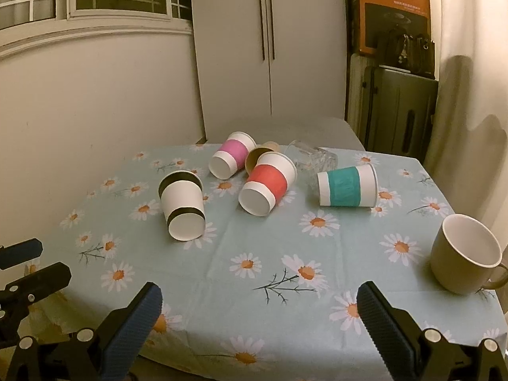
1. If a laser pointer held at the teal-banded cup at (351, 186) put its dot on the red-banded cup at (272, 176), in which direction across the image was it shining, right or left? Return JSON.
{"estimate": "left"}
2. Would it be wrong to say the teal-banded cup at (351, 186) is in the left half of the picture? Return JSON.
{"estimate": "yes"}
